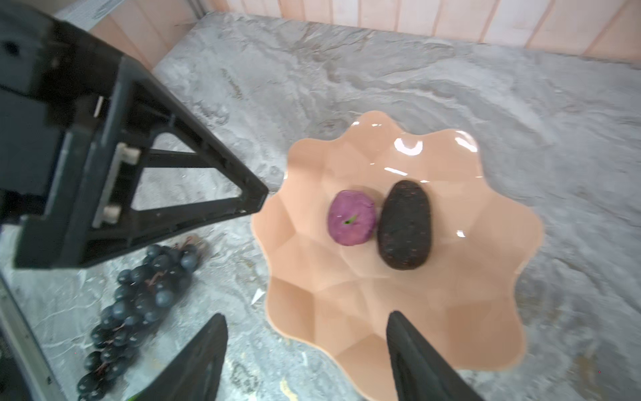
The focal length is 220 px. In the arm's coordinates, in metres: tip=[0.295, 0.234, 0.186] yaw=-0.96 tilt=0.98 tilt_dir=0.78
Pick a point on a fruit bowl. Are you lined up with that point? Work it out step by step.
Fruit bowl: pixel (335, 293)
Spot straight below the gripper: (337, 324)
Offset right in the picture ≈ -0.003 m
Offset up in the picture ≈ 0.028 m
Picture right, in the arm's axes = (cos(yaw), sin(yaw)) = (cos(-0.96), sin(-0.96)) = (0.574, -0.819)
Picture up, in the arm's axes = (-sin(yaw), cos(yaw)) = (0.819, 0.574)
Move = offset right × picture right + offset up × picture up = -0.003 × (0.574, -0.819) + 0.028 × (0.819, 0.574) = (0.021, 0.019) m
Target = tip + move = (0.295, 0.234) + (0.021, 0.019) = (0.316, 0.253) m
Distance to move = √(0.021² + 0.019²) = 0.028 m
Lined up (within 0.02 m)? 0.028 ≥ 0.02, so no
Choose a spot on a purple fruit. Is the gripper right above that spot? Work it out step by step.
Purple fruit: pixel (352, 209)
Spot straight below the gripper: (337, 324)
Offset right in the picture ≈ 0.026 m
Offset up in the picture ≈ 0.098 m
Picture right, in the arm's axes = (cos(yaw), sin(yaw)) = (cos(-0.96), sin(-0.96)) = (0.574, -0.819)
Picture up, in the arm's axes = (-sin(yaw), cos(yaw)) = (0.819, 0.574)
Move = offset right × picture right + offset up × picture up = 0.026 × (0.574, -0.819) + 0.098 × (0.819, 0.574) = (0.095, 0.035) m
Target = tip + move = (0.295, 0.234) + (0.095, 0.035) = (0.390, 0.269) m
Distance to move = √(0.095² + 0.035²) = 0.101 m
Lined up (within 0.02 m)? 0.101 ≥ 0.02, so no
